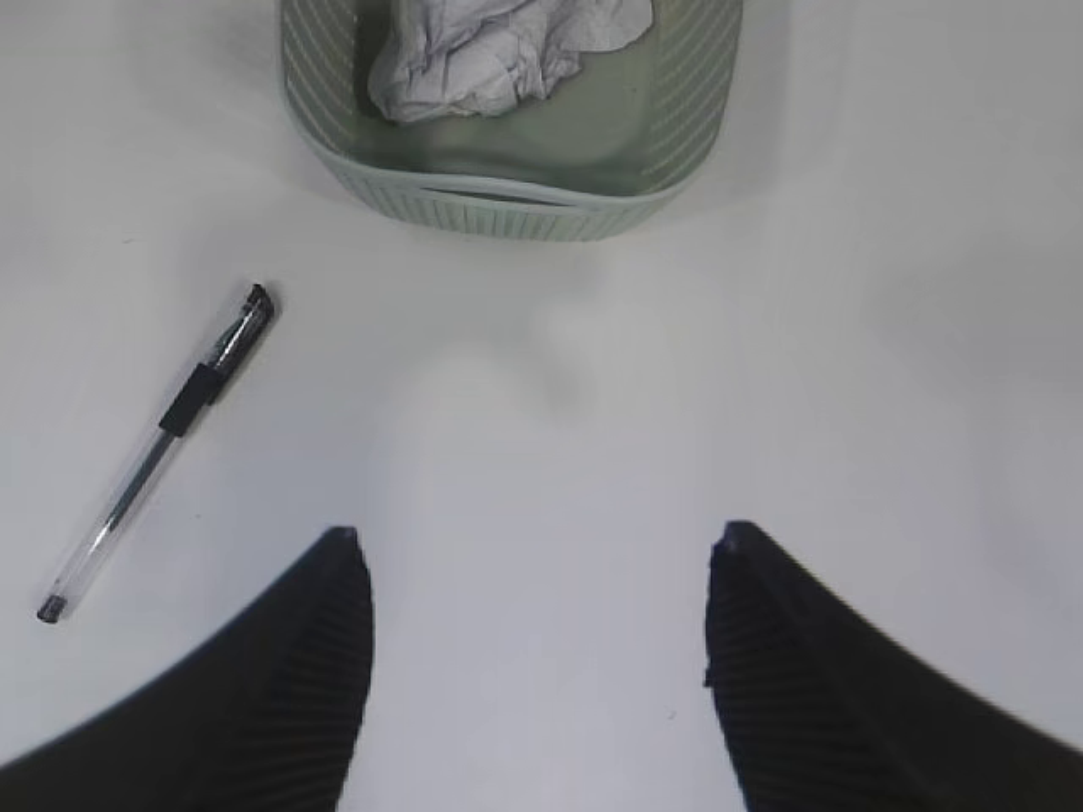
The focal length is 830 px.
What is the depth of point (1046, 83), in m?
0.391
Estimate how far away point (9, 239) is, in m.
0.343
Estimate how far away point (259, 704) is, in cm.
7.5
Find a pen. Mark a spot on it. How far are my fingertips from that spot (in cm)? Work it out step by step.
Where the fingertips would meet: at (536, 548), depth ≈ 12.1 cm
Pen: at (212, 373), depth ≈ 33.3 cm
Ahead = object depth - fingertip depth = 33.3 - 12.1 = 21.2 cm
Right of the fingertips ≈ -13.2 cm
Down from the fingertips ≈ -2.6 cm
Distance = sqrt(ahead^2 + right^2 + down^2) = sqrt(21.2^2 + (-13.2)^2 + (-2.6)^2) = 25.1 cm
